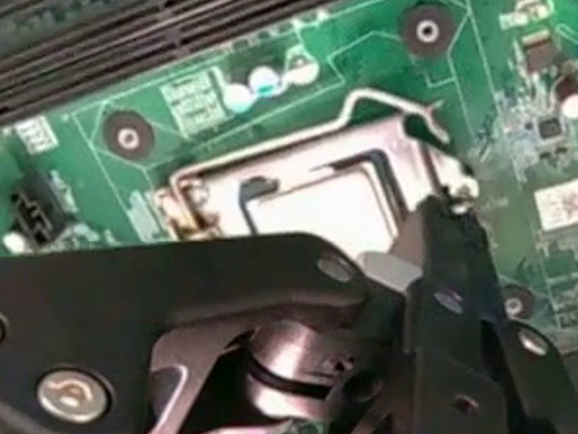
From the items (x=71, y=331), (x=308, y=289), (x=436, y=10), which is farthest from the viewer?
(x=436, y=10)

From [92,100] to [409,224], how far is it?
0.085 m

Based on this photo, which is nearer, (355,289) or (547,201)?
(355,289)

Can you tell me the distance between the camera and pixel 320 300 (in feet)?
0.351

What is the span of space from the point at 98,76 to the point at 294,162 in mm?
48

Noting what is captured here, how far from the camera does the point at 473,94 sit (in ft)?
0.589

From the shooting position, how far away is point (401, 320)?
11.5 cm

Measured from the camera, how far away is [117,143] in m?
0.196

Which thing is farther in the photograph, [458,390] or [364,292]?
[364,292]

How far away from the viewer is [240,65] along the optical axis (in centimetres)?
18.4

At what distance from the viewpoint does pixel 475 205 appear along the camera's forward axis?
191 millimetres

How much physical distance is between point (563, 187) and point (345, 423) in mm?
104

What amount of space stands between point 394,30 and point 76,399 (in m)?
0.126

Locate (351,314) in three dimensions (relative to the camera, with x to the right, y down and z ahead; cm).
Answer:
(0.9, 1.4, 11.1)

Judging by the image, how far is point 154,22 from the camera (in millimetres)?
177

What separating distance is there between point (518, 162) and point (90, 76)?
10.2 centimetres

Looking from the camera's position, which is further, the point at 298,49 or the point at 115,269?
the point at 298,49

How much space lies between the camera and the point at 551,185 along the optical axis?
0.186 meters

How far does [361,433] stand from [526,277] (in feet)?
0.372

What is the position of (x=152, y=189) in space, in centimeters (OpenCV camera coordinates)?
(-3.3, -0.6, 20.0)

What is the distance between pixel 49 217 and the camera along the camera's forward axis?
199 millimetres

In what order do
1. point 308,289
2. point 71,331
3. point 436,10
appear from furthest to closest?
point 436,10, point 308,289, point 71,331

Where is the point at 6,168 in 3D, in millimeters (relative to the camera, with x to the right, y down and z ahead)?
(-69, -11, 202)
